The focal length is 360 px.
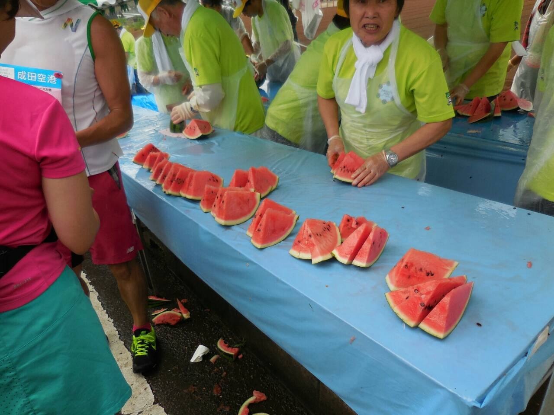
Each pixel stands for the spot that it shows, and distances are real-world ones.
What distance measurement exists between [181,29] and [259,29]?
277 cm

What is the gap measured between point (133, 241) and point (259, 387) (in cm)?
132

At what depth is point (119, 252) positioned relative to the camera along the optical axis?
7.73 feet

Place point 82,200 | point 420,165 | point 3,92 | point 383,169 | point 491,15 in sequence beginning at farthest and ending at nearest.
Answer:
point 491,15, point 420,165, point 383,169, point 82,200, point 3,92

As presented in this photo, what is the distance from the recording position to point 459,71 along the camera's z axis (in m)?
3.92

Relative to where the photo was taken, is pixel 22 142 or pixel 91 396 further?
pixel 91 396

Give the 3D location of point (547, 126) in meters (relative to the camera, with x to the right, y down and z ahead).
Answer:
(1.57, -0.47, 2.07)

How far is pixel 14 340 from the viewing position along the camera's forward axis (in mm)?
1171

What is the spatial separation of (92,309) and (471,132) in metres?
3.44

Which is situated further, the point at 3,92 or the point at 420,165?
the point at 420,165

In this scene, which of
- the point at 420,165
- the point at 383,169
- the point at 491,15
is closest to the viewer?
the point at 383,169

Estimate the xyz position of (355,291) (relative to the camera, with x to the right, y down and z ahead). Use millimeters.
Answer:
(305, 327, 1388)

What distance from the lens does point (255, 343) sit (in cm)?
267

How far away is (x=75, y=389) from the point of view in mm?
1313

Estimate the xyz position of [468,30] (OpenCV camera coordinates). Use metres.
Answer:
(1.94, -1.79, 3.59)

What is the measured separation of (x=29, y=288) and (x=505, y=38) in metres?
4.11

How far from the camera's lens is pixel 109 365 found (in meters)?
1.44

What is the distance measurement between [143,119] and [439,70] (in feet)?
10.6

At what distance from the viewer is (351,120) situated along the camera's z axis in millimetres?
2482

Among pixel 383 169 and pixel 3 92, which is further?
pixel 383 169

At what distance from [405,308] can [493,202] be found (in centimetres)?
104

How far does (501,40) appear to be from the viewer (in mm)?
3367

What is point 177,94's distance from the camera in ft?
15.4
